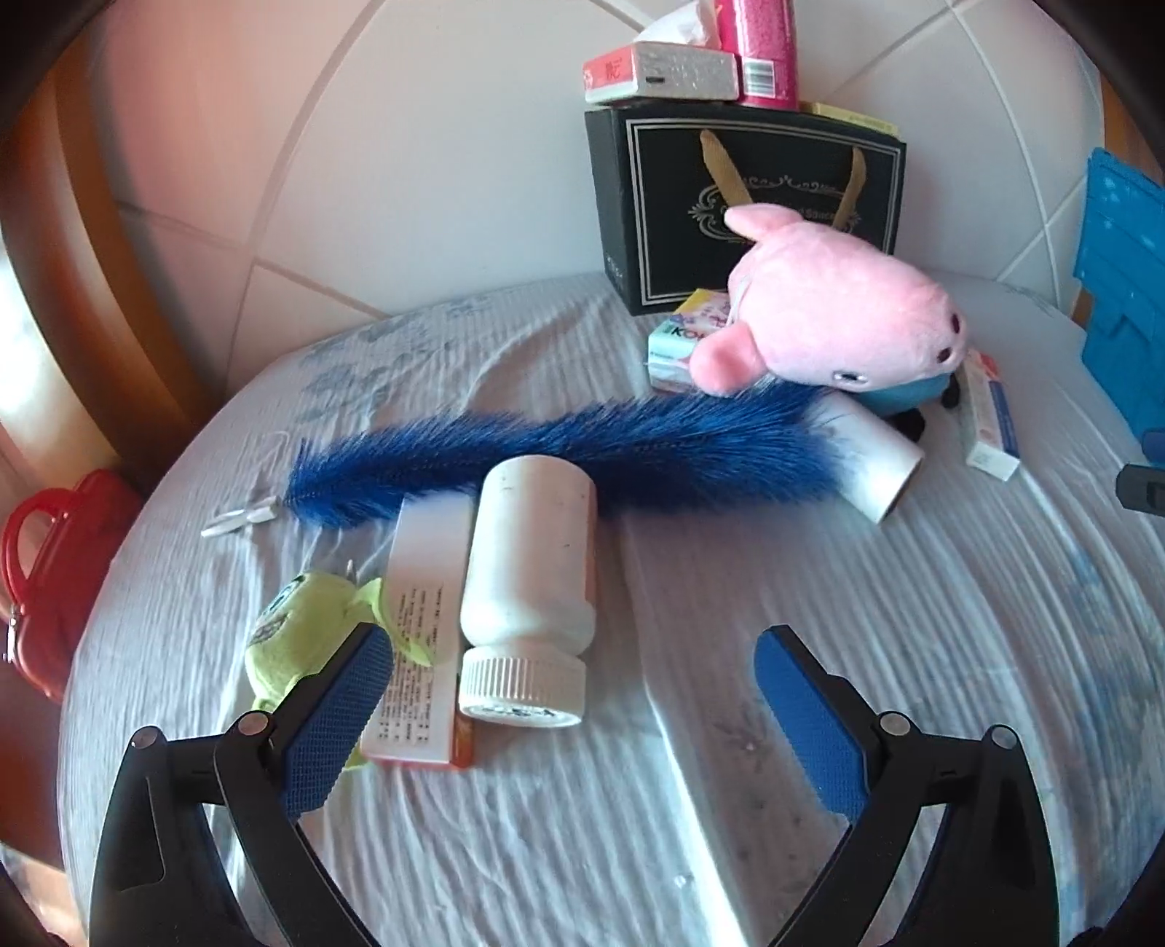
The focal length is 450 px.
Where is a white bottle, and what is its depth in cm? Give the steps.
Pixel: (528, 606)
Endpoints: (464, 589), (594, 593)
Size in pixels = sqrt((594 - 464)^2 + (593 - 589)^2) = 130 px
Physical size: about 4.7 cm
Depth = focal length * physical size / size in pixels = 450 * 4.7 / 130 = 16.3 cm
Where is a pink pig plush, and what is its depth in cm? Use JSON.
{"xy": [823, 310], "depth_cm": 14.3}
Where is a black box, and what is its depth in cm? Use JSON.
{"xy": [669, 245], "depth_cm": 31.1}
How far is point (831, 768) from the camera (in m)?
0.065
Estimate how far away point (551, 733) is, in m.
0.162
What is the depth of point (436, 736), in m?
0.144
